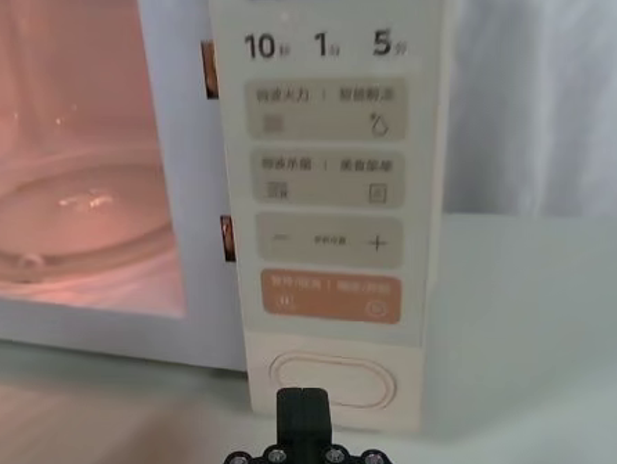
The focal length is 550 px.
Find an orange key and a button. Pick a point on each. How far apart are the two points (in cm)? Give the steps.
Orange key: at (329, 294), depth ~ 22.8 cm
Button: at (332, 378), depth ~ 24.7 cm
Difference across the image ~ 4.1 cm
Depth difference = 24.7 - 22.8 = 1.9 cm
Total distance = sqrt(difference across the image**2 + depth difference**2) = sqrt(4.1**2 + 1.9**2) = 4.5 cm
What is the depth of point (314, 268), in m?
0.22
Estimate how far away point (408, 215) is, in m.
0.20
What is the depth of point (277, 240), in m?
0.22
